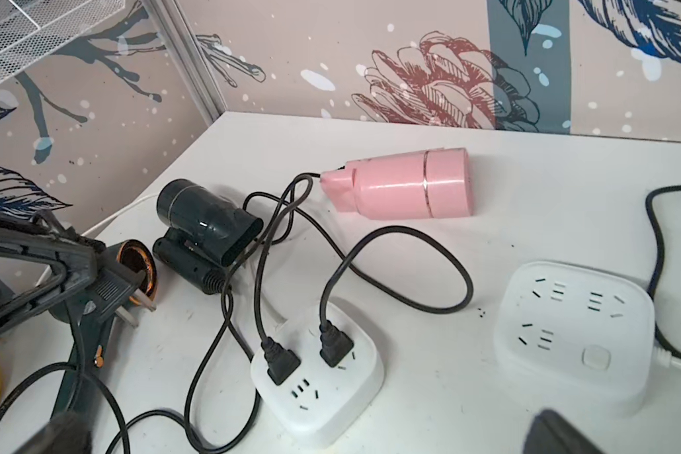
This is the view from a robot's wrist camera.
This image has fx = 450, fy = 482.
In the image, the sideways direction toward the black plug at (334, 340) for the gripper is right.
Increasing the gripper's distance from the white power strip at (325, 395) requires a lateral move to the left.
